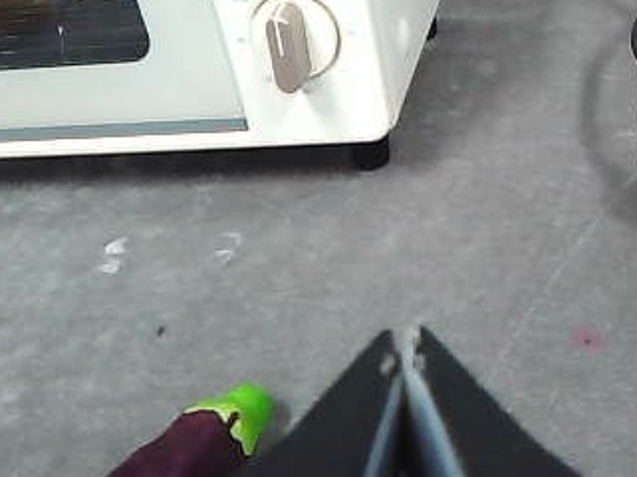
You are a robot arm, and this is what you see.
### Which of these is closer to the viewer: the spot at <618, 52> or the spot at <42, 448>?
the spot at <42, 448>

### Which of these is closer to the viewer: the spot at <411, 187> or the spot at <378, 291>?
the spot at <378, 291>

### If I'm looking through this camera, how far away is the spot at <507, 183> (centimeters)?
approximately 38.2 cm

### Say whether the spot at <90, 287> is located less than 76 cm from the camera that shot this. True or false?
true

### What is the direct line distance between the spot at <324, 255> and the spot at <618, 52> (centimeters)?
approximately 21.3 cm

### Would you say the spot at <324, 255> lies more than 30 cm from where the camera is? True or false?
true

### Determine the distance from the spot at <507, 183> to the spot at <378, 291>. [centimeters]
approximately 8.4 cm

